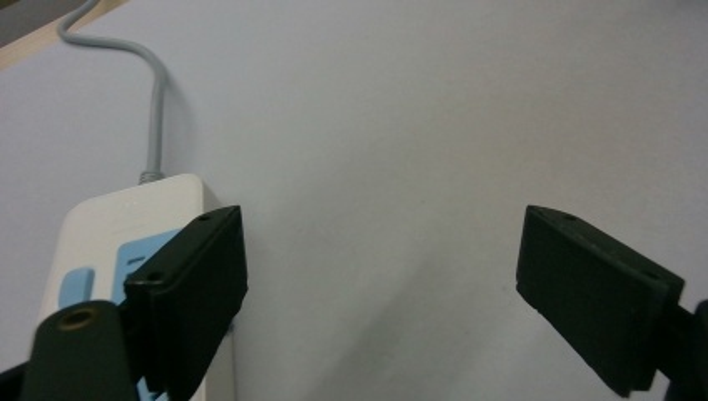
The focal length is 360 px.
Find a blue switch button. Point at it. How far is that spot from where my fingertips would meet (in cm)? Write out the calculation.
Where the fingertips would meet: pixel (386, 221), depth: about 11.2 cm
Blue switch button: pixel (77, 283), depth: about 15.2 cm
Forward = object depth - fingertip depth = 15.2 - 11.2 = 4.0 cm
Right of the fingertips: about -12.7 cm
Down from the fingertips: about 2.9 cm
Distance = sqrt(forward^2 + right^2 + down^2) = sqrt(4.0^2 + (-12.7)^2 + 2.9^2) = 13.6 cm
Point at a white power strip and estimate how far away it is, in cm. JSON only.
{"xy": [121, 224], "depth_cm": 16.8}
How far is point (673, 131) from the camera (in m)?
0.194
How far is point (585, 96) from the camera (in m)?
0.216
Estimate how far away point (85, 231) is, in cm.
16.9
